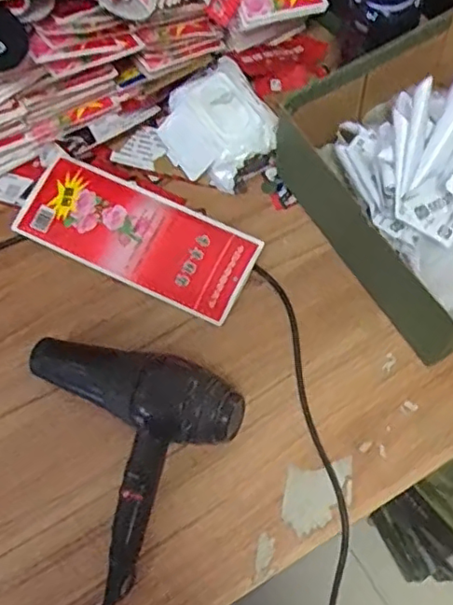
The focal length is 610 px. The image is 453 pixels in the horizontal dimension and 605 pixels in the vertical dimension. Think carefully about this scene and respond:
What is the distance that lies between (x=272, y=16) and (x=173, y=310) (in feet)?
1.24

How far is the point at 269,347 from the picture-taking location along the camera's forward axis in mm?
705

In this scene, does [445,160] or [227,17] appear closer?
[445,160]

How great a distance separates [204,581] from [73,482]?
0.18 meters

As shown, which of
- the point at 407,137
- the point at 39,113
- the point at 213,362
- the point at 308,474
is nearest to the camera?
the point at 407,137

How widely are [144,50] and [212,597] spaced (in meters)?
0.64

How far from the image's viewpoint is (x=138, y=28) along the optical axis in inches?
29.93

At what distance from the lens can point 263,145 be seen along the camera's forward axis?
0.77 m

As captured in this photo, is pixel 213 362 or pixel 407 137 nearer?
pixel 407 137

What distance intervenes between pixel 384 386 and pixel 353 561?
0.71m

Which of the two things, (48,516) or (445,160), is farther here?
(48,516)

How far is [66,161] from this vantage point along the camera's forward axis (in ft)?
2.67

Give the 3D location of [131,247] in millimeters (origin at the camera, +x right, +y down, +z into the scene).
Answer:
(-116, -66, 769)

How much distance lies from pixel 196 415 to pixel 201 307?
170 mm

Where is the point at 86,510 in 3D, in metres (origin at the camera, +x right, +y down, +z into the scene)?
(-0.151, 0.225, 0.648)

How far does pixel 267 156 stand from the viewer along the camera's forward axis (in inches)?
30.96

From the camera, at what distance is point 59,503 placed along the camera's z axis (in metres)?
0.66

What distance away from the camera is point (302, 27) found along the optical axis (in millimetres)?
892

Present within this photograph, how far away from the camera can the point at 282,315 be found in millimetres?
724

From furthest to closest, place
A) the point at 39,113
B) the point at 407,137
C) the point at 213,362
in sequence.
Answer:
the point at 39,113, the point at 213,362, the point at 407,137

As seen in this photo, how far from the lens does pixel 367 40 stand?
76.9 centimetres

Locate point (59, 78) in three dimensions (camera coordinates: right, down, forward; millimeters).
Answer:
(-194, -258, 745)

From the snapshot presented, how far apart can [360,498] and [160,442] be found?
22.0cm
